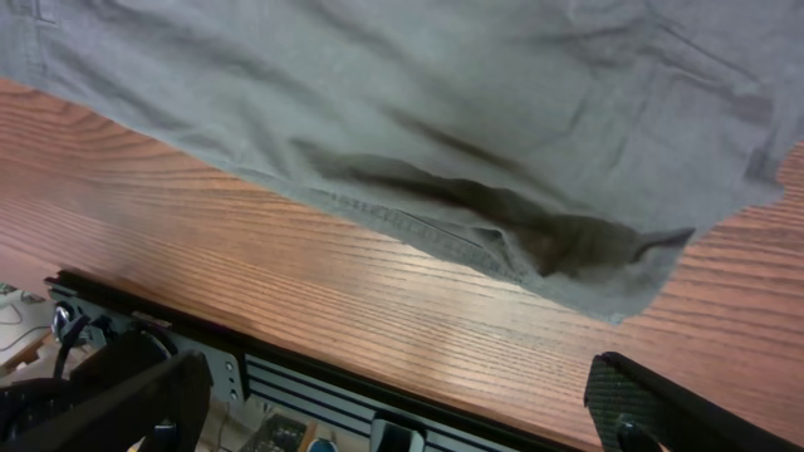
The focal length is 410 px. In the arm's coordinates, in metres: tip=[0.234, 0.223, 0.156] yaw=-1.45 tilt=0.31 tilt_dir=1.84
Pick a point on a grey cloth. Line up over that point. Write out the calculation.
Grey cloth: pixel (537, 133)
Where the gripper would land: (487, 160)
Gap right in the picture ~ 0.025 m
Gap up in the picture ~ 0.018 m
Picture right, in the arm's axes = (cos(yaw), sin(yaw)) = (cos(-1.45), sin(-1.45)) = (0.121, -0.993)
Picture up, in the arm's axes = (-sin(yaw), cos(yaw)) = (0.993, 0.121)
Move = gap right * picture right + gap up * picture up = 0.025 * (0.121, -0.993) + 0.018 * (0.993, 0.121) = (0.021, -0.023) m
Goal = tip + move = (0.234, 0.223) + (0.021, -0.023) = (0.255, 0.200) m
Length of the move = sqrt(0.021**2 + (-0.023)**2) = 0.031 m
Already lined up (within 0.02 m)? 0.031 >= 0.02, so no
